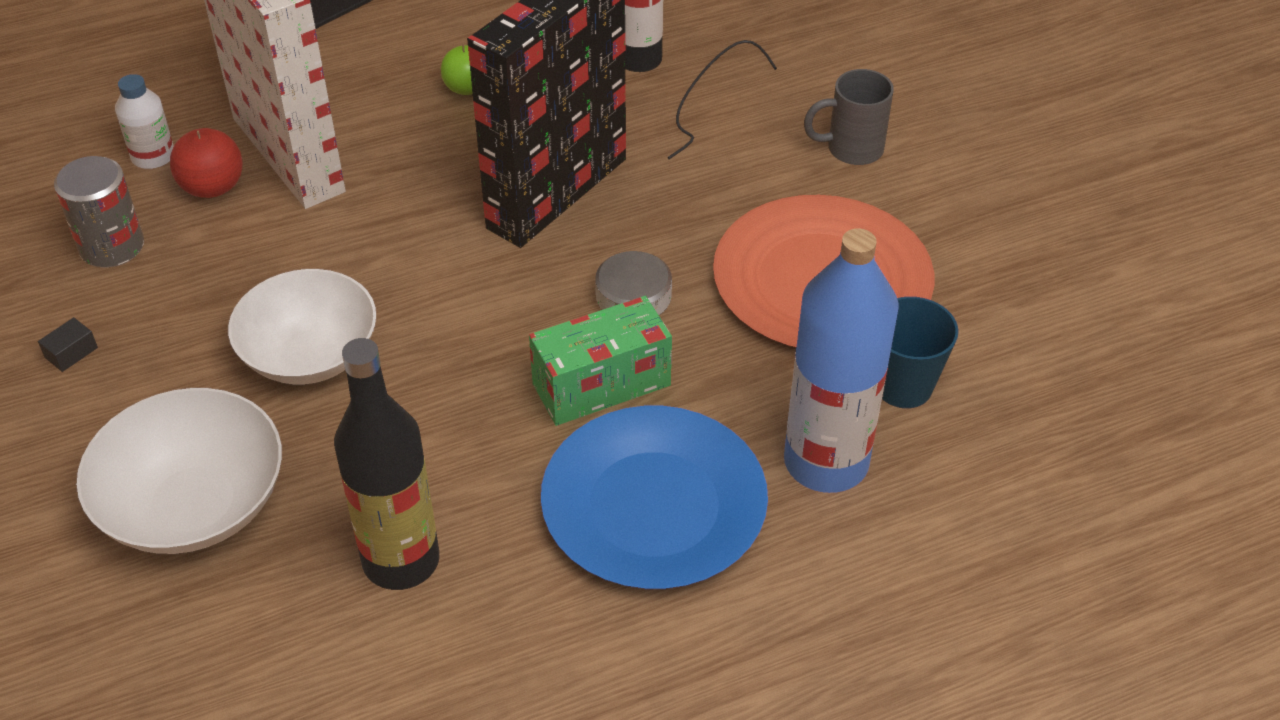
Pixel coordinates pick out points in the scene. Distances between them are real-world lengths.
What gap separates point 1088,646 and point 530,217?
77.0 centimetres

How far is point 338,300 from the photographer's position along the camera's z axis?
5.627ft

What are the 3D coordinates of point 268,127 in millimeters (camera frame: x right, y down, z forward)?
(-435, -272, 1827)

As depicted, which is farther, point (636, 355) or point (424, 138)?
point (424, 138)

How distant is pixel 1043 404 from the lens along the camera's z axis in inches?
65.03

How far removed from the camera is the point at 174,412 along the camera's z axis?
5.216ft

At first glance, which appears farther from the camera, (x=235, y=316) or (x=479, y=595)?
(x=235, y=316)

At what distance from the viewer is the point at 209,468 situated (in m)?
1.587

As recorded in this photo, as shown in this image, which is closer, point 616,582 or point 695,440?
point 616,582

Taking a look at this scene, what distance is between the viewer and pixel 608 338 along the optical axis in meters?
1.605

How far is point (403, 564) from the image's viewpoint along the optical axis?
1466 mm

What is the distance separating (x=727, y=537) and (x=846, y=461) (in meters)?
0.140

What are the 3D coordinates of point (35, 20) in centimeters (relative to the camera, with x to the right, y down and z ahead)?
(-81.0, -45.5, 209.2)

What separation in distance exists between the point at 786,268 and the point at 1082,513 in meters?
0.437

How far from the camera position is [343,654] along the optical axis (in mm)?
1449

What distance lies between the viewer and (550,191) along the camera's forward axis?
1.798 m

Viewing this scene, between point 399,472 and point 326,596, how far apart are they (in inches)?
7.78
